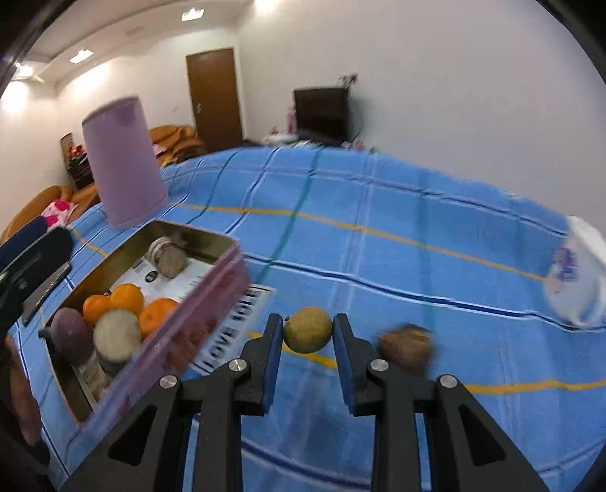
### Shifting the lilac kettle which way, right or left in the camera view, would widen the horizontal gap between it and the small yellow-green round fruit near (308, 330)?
Left.

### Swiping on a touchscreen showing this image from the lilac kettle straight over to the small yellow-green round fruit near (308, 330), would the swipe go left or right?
Right.

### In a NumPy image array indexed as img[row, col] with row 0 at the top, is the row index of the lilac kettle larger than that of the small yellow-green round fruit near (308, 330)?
No.

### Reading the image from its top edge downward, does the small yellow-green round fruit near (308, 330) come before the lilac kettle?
No.

